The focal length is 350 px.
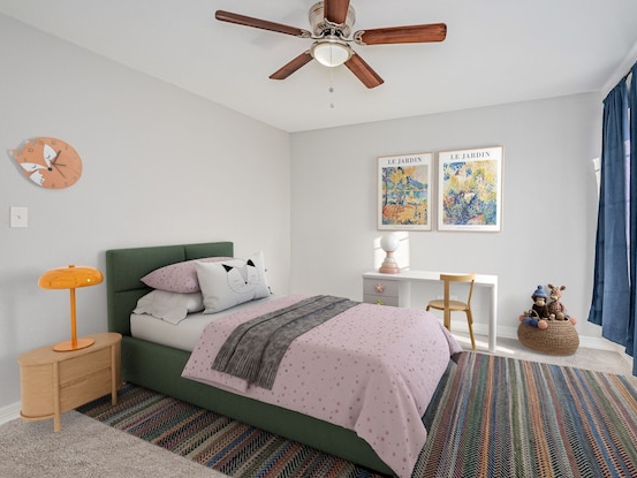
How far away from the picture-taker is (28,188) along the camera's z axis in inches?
98.0

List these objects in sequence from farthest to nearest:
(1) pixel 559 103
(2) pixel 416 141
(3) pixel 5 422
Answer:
(2) pixel 416 141 > (1) pixel 559 103 > (3) pixel 5 422

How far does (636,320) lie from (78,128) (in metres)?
4.28

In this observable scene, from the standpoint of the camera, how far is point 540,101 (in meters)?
3.61

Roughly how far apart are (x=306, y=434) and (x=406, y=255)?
281cm

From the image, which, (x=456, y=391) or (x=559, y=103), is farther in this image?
(x=559, y=103)

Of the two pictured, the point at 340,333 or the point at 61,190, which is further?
the point at 61,190

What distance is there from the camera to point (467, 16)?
2176 mm

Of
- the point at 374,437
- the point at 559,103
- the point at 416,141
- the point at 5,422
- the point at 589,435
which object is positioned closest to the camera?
the point at 374,437

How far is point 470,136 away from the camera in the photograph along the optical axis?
12.9 feet

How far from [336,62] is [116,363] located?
2.64 meters

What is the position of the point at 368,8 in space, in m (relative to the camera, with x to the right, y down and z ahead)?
(0.31, -1.42, 2.12)

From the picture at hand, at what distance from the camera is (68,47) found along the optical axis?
2670 mm

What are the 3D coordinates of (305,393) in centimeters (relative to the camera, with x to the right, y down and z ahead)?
(-6, 85, 193)

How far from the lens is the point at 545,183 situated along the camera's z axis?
11.9 feet

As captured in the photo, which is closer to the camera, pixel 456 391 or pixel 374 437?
pixel 374 437

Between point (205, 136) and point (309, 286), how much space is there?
96.9 inches

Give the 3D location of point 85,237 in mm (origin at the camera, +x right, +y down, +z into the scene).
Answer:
(-1795, -10, 2797)

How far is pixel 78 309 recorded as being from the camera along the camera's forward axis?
9.11ft

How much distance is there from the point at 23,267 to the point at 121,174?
0.99 metres

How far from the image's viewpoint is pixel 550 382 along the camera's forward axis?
2711 mm

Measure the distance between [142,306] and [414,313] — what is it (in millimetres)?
2195

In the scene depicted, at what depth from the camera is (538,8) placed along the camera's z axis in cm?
208
